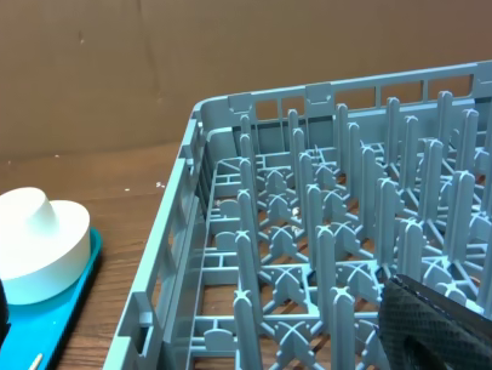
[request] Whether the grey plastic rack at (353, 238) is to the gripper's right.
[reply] Yes
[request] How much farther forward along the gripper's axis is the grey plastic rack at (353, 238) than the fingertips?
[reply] It's 21.9 centimeters.
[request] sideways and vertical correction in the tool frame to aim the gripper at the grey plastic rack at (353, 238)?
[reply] It's 14.5 centimeters right and 14.8 centimeters down in the gripper's frame.
